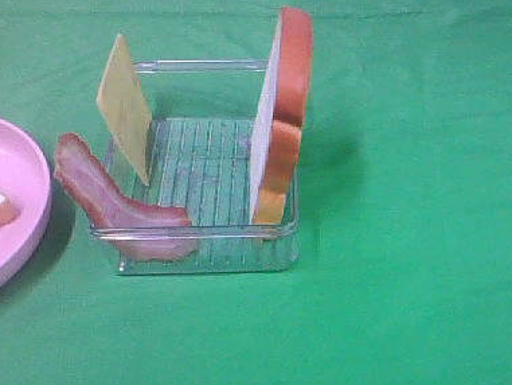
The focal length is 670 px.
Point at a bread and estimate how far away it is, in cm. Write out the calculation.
Location: (277, 129)
Edge pixels: (262, 222), (297, 10)
Size in pixels = sqrt((297 - 262)^2 + (222 - 10)^2) = 215 px
Real size ≈ 13.9 cm
Depth = focal length * real size / size in pixels = 670 * 13.9 / 215 = 43.3 cm
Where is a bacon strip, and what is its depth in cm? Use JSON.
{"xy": [79, 172], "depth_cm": 41.9}
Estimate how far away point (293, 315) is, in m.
0.44
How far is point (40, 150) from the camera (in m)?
0.54
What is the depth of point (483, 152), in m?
0.55
